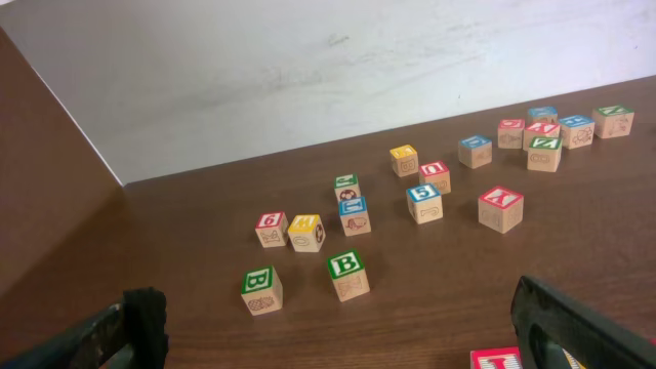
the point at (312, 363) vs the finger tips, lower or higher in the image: Lower
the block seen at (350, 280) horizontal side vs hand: Right
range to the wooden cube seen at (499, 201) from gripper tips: 28.5 cm
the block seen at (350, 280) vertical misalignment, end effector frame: 13.4 cm down
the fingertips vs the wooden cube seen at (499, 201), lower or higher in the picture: Lower
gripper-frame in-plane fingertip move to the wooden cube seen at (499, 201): 16.8 cm right, 8.5 cm down
